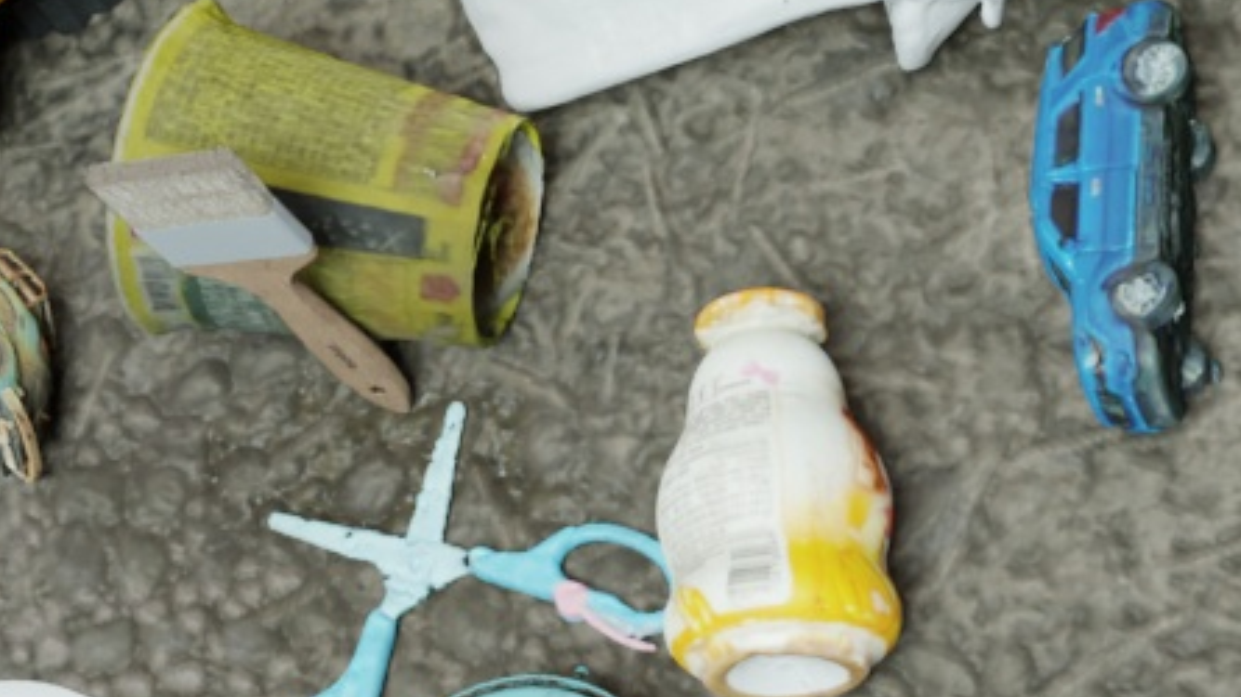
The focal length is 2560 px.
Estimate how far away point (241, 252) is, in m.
0.71
